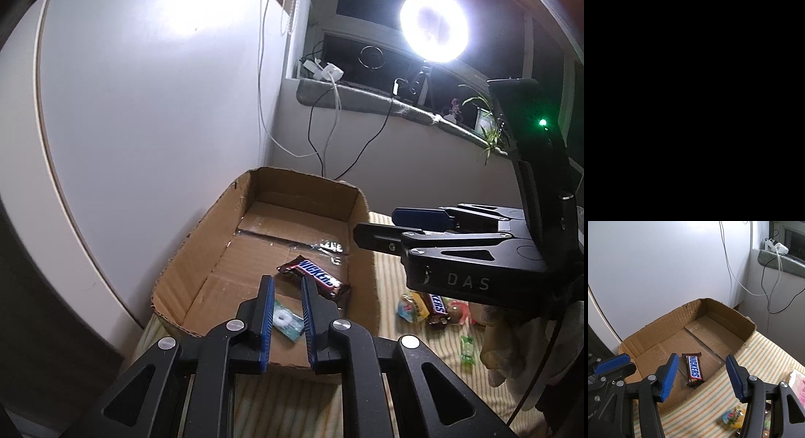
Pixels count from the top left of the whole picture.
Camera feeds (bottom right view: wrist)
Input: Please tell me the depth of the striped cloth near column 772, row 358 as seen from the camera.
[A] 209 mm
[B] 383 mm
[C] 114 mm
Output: A
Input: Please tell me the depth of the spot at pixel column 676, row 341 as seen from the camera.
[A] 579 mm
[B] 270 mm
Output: B
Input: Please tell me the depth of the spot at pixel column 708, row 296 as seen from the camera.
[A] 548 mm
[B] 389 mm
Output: B
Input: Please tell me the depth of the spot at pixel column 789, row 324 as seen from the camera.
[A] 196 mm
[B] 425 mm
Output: B
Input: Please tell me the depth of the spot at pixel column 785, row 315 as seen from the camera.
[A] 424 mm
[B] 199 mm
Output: A
